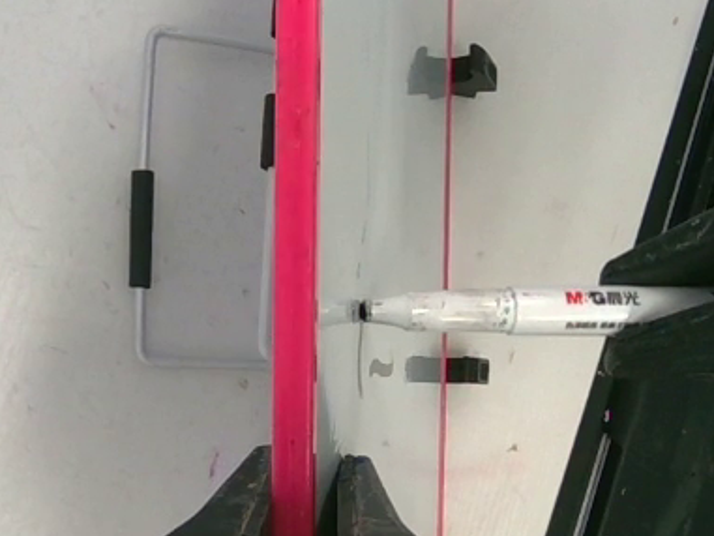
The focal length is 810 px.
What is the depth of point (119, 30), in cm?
36.1
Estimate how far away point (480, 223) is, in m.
0.43
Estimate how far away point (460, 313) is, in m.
0.16
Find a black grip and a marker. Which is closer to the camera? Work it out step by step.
Black grip: pixel (141, 203), depth ≈ 36.7 cm
Marker: pixel (593, 310), depth ≈ 15.8 cm
Depths: 15.8 < 36.7
Closer to the camera: marker
